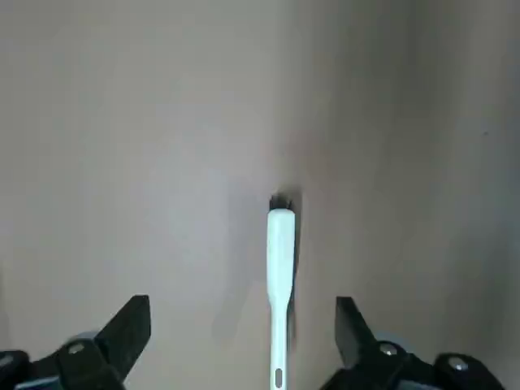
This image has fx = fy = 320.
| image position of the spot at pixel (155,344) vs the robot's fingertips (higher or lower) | lower |
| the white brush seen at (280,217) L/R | right |
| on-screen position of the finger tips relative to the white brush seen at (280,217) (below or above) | below |
